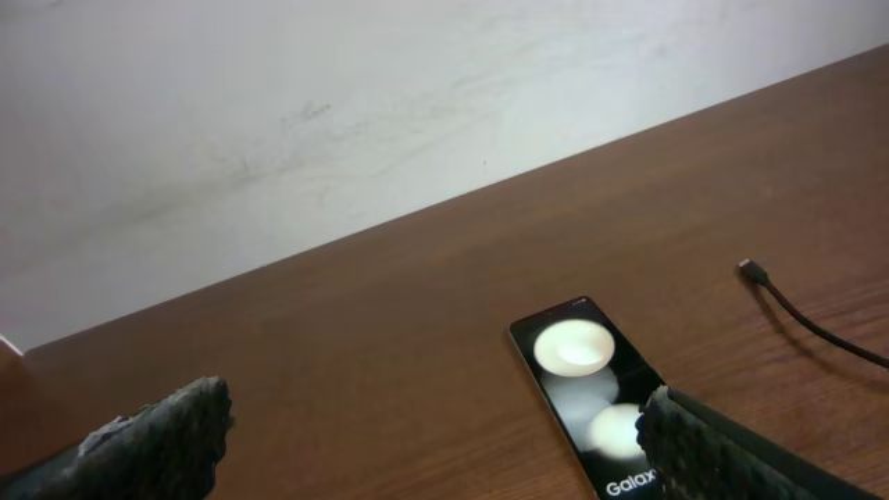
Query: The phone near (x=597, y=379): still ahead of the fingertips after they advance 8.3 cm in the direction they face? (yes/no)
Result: yes
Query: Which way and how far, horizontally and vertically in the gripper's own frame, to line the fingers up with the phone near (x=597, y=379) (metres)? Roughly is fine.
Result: right: 0.10, then down: 0.14
